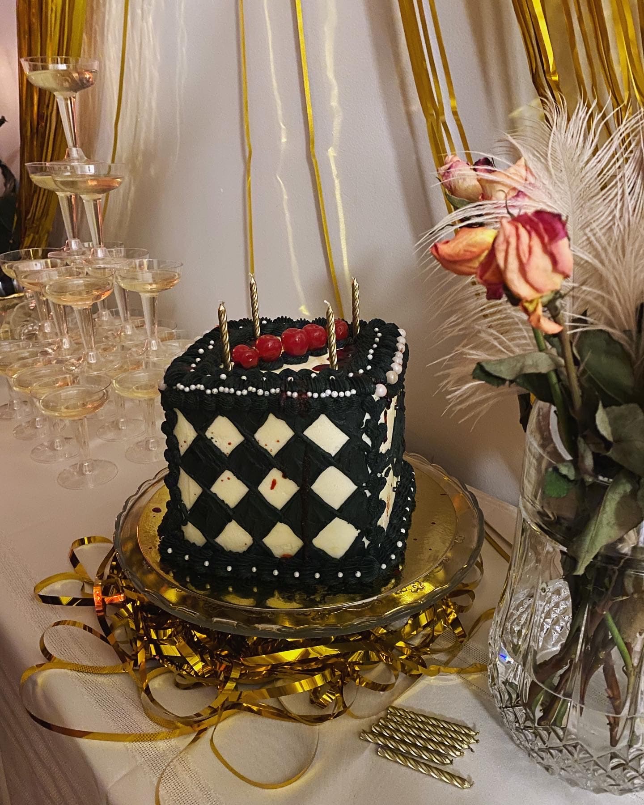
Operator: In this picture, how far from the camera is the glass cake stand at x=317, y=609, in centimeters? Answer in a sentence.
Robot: Seen from the camera, the glass cake stand at x=317, y=609 lies at a depth of 71 centimeters.
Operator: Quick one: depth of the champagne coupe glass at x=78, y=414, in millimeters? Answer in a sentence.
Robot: The camera sees the champagne coupe glass at x=78, y=414 at a depth of 971 millimeters.
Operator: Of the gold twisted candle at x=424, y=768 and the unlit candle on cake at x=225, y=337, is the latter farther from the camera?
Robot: yep
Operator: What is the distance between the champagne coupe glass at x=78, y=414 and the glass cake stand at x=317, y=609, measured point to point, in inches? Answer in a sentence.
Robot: The champagne coupe glass at x=78, y=414 and the glass cake stand at x=317, y=609 are 15 inches apart.
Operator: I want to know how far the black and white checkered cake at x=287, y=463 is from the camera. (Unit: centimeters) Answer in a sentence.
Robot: The black and white checkered cake at x=287, y=463 has a depth from the camera of 72 centimeters.
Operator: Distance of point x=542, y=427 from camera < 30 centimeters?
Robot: nope
